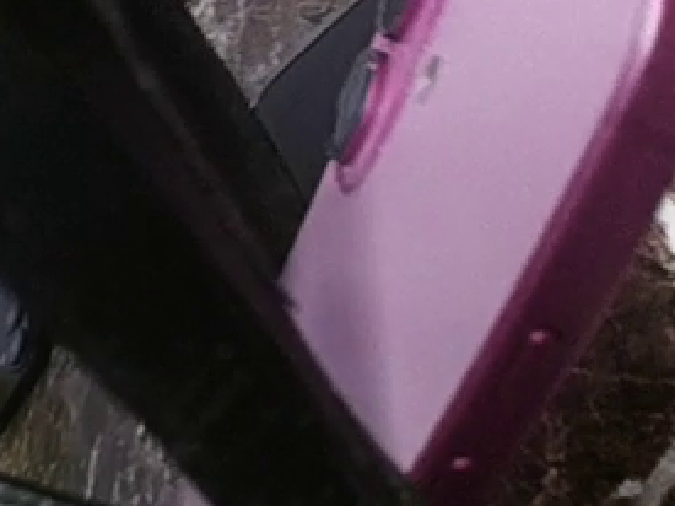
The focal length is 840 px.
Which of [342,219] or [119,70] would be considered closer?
[119,70]

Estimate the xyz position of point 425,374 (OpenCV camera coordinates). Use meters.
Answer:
(0.007, 0.010, 0.067)

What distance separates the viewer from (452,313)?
0.218 feet

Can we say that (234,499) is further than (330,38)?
No

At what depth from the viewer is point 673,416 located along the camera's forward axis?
0.431 ft

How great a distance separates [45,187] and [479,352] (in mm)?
33

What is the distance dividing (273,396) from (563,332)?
0.022 m

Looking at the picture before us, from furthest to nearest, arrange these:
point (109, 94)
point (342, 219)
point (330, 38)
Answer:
point (330, 38) → point (342, 219) → point (109, 94)

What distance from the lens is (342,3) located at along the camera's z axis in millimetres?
241

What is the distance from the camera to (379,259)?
8.8 centimetres

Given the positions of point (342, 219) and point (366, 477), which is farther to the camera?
point (342, 219)

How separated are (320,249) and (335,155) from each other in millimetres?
13

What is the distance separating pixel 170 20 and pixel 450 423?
0.081m

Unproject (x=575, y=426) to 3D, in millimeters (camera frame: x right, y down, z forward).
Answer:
(43, 30, 144)

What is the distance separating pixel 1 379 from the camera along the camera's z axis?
0.333m

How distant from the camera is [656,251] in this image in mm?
143

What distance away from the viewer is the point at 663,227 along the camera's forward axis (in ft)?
0.472

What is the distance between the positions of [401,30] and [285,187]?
3.7 centimetres

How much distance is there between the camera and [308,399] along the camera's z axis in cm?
5.2

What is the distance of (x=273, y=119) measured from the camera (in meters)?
0.227

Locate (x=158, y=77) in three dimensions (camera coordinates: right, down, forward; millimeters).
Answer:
(-26, -26, 122)

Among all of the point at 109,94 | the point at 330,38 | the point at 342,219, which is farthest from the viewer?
the point at 330,38

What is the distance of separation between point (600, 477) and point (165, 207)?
0.116 metres
